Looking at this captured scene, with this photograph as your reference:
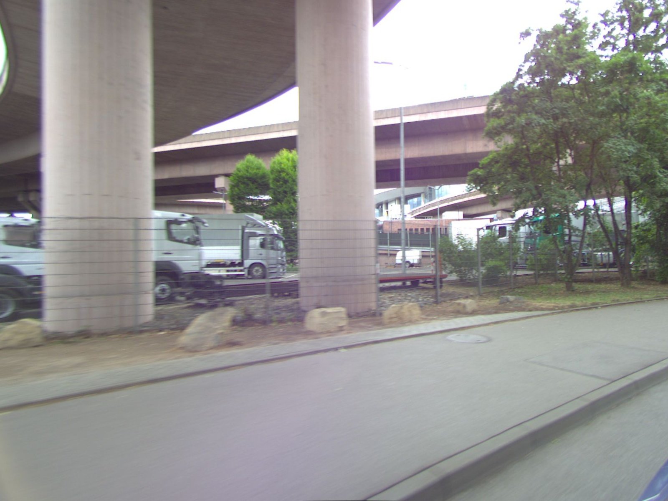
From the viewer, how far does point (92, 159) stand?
330 inches

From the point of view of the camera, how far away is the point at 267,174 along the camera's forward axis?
41.0 metres

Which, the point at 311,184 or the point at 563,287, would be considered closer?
the point at 311,184

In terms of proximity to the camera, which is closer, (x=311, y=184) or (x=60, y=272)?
(x=60, y=272)

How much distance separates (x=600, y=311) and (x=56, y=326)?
1108 cm

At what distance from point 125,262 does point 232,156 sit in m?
46.7

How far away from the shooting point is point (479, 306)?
10.1 metres

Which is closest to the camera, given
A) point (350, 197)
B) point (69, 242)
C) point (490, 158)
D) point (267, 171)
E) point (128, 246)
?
point (69, 242)

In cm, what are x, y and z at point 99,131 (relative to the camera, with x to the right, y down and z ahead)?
(-463, -228, 844)

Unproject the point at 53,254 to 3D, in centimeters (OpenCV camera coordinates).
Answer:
(-535, 7, 822)

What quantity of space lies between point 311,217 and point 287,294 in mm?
3384

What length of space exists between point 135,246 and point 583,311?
380 inches

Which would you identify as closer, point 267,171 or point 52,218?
point 52,218

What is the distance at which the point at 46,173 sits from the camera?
8535mm

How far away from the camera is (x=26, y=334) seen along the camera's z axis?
276 inches

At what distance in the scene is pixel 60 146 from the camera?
27.4 ft

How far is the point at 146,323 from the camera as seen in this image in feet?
28.3

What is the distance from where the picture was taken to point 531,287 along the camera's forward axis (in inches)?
572

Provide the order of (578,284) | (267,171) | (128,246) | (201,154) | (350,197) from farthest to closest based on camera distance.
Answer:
(201,154), (267,171), (578,284), (350,197), (128,246)

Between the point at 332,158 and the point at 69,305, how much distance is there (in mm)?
6134

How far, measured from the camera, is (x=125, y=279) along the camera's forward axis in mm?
8665

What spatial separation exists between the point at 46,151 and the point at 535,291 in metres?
13.8

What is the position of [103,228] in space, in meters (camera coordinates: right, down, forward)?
(-4.45, -0.41, 8.29)
